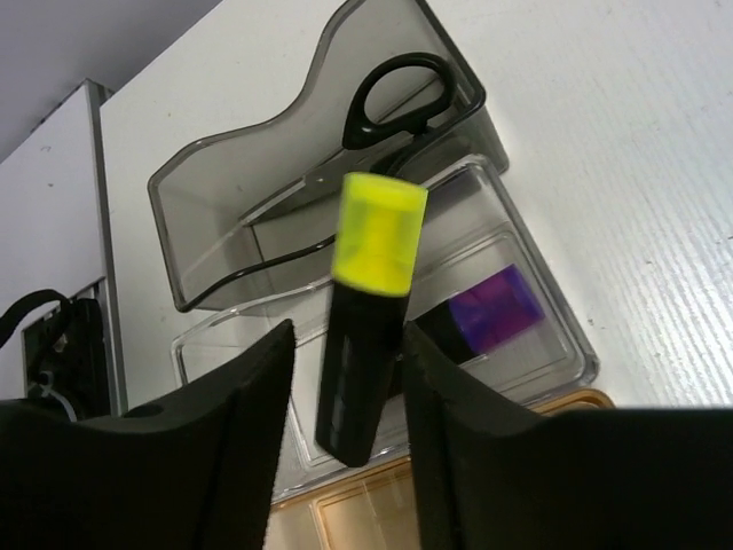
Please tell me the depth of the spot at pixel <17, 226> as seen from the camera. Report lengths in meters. about 0.424 meters
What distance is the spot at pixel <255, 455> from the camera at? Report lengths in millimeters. about 101 millimeters
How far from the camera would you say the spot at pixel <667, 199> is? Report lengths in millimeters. about 176 millimeters
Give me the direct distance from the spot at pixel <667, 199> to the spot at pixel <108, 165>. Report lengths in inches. about 15.6 inches
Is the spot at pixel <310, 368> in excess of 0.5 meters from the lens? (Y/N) N
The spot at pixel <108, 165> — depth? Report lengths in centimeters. about 37.3 centimeters
